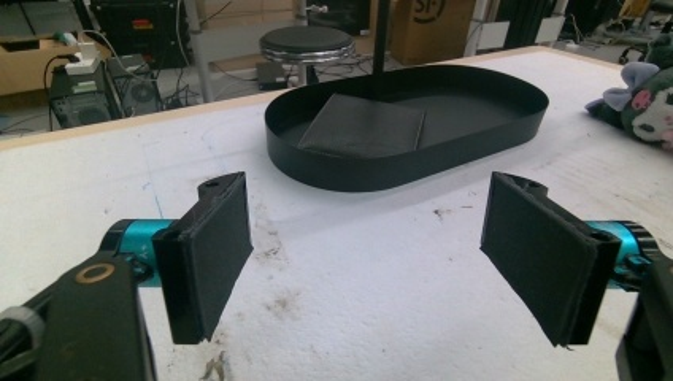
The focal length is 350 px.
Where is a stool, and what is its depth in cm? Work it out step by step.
Location: (302, 45)
Edges: (262, 55), (349, 55)
Span in the image = 349 - 262 = 87 px
Physical span ≈ 28.6 cm
Depth = focal length * physical span / span in the image = 350 * 28.6 / 87 = 115.1 cm
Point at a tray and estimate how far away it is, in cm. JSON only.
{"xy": [484, 107], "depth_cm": 40.0}
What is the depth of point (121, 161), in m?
0.294
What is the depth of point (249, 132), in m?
0.340
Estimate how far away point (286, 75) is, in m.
2.247
